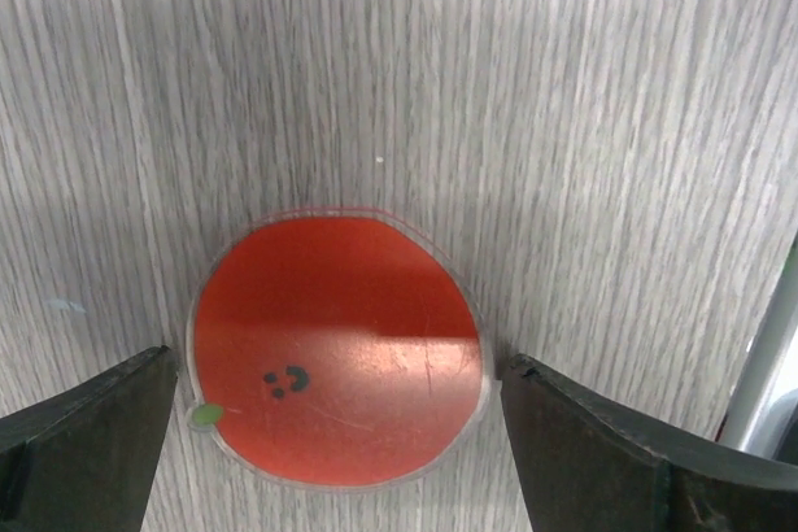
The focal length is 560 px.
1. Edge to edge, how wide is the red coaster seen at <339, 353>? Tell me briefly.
Close to 7.5 cm.
